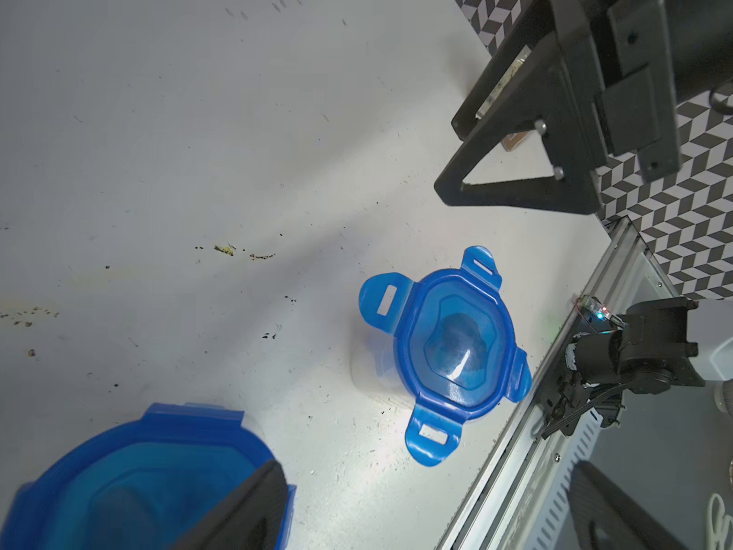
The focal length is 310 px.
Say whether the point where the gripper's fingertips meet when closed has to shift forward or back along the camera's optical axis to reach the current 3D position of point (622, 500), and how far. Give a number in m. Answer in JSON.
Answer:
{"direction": "back", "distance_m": 0.028}

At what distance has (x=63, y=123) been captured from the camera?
0.28 metres

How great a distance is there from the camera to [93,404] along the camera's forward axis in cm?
24.0

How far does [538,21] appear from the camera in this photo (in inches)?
6.28

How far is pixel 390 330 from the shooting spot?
17.6 centimetres

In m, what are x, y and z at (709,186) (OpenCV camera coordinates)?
(0.510, -0.127, 0.395)

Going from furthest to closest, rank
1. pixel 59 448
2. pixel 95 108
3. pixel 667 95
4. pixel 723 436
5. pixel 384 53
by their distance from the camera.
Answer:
pixel 723 436, pixel 384 53, pixel 95 108, pixel 59 448, pixel 667 95

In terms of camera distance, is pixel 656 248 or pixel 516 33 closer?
pixel 516 33

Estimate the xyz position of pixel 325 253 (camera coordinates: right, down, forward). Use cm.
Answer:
(-3.7, -1.8, 32.2)

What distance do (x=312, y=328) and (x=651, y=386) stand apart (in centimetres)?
34.9

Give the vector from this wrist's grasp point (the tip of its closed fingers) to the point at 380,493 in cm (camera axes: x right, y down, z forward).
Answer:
(-0.1, 13.5, 18.6)

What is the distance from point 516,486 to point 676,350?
215mm

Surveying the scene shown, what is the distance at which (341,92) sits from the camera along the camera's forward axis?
38.0cm

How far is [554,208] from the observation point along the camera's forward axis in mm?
144

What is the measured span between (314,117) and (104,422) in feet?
1.02

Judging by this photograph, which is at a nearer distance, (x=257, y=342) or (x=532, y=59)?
(x=532, y=59)

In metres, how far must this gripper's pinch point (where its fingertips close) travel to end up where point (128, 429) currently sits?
0.11

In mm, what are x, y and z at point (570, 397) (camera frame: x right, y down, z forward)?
(260, 147, 352)

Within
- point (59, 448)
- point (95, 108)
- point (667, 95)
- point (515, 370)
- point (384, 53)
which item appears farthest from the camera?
point (384, 53)

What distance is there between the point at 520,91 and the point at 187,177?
281 mm

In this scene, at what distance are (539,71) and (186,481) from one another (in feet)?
0.65

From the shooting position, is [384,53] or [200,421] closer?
[200,421]

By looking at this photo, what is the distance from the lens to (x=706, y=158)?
38.4cm

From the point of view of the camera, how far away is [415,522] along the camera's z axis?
0.28 meters

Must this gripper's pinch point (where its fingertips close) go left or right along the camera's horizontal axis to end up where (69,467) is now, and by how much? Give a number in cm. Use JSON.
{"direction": "left", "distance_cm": 11.4}

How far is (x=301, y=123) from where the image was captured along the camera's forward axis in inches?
13.84

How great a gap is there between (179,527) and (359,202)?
0.29 metres
